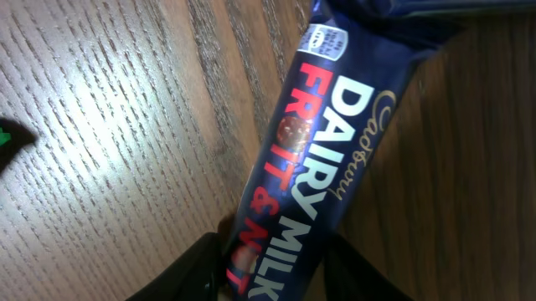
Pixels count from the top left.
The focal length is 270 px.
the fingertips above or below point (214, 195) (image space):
Below
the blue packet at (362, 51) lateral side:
Right
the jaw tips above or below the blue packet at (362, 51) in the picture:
Below
